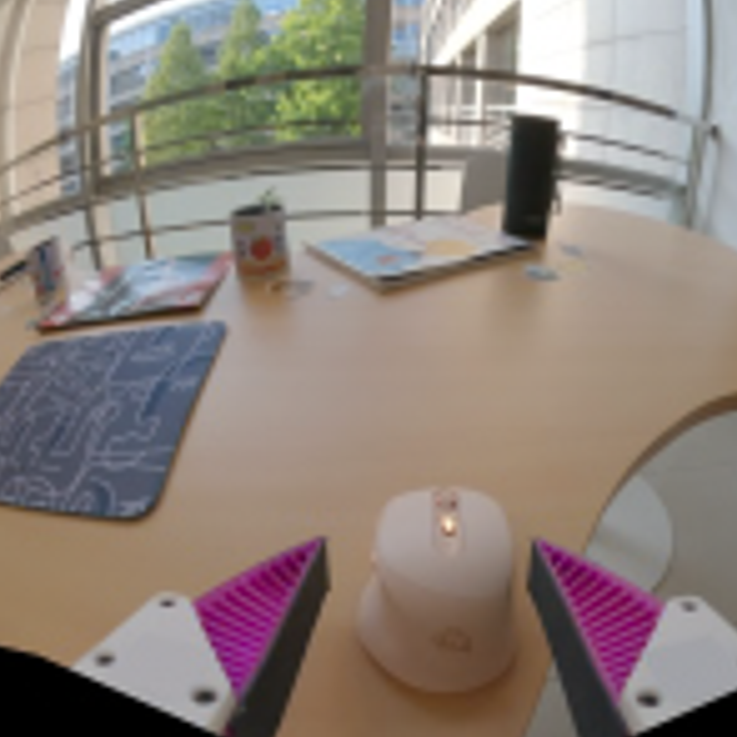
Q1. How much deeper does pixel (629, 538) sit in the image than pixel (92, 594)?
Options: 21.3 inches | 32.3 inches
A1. 32.3 inches

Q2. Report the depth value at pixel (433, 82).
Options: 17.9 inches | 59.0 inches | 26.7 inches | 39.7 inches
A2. 59.0 inches

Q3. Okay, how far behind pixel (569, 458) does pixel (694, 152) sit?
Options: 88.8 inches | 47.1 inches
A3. 47.1 inches

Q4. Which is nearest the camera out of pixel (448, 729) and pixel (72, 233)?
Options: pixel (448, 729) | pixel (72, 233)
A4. pixel (448, 729)

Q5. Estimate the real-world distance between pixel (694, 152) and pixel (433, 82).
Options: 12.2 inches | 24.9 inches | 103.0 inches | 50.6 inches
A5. 50.6 inches

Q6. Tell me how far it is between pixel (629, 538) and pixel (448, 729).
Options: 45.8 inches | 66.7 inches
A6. 45.8 inches

